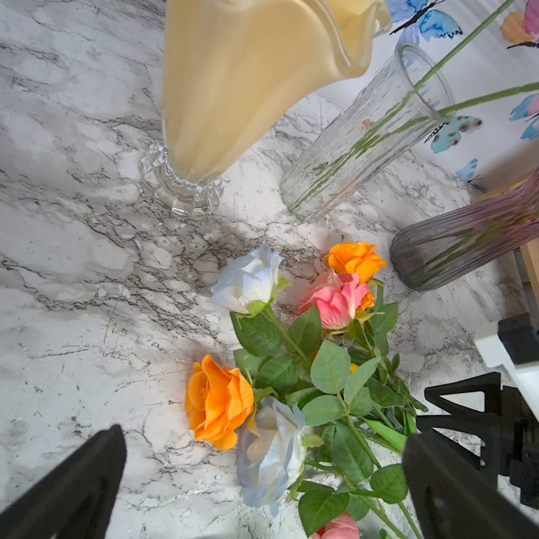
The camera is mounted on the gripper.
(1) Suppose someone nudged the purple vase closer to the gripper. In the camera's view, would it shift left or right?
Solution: Left
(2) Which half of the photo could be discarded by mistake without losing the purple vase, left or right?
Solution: Left
